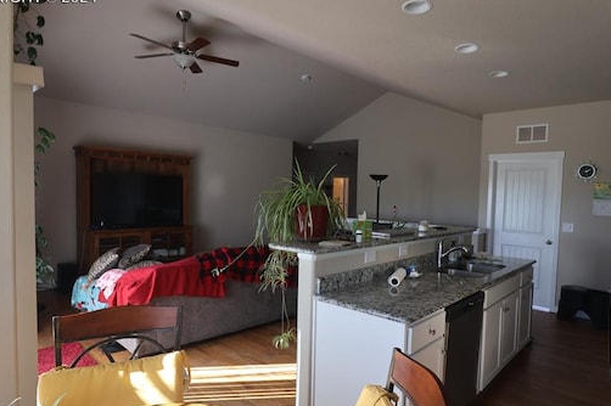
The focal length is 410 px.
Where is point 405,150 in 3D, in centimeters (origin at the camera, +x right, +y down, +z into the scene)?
(187, -97, 755)

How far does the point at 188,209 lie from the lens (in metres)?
7.13

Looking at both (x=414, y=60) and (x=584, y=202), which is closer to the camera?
(x=414, y=60)

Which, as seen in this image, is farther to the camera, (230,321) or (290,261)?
(230,321)

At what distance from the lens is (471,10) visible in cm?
258

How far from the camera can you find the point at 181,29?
16.4ft

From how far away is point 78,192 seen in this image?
622 centimetres

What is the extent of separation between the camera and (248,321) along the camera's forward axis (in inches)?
160

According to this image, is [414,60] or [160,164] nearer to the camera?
[414,60]

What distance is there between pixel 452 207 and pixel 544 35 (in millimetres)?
4321

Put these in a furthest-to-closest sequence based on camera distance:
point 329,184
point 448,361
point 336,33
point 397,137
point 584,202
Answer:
point 329,184 → point 397,137 → point 584,202 → point 336,33 → point 448,361

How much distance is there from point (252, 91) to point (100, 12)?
2.53 m

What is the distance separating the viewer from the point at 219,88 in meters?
6.45

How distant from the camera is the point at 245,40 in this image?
544 centimetres

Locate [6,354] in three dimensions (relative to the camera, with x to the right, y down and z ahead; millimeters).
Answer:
(-1210, 620, 1750)

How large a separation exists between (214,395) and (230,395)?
105 mm

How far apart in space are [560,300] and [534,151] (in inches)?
74.1

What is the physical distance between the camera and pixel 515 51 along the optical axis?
10.6 feet

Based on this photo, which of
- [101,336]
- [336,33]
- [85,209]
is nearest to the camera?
[101,336]

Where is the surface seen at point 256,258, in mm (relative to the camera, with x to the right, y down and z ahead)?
(-452, 523, 3875)

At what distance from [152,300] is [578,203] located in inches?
189

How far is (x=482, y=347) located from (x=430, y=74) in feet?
8.64

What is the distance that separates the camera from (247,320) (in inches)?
159
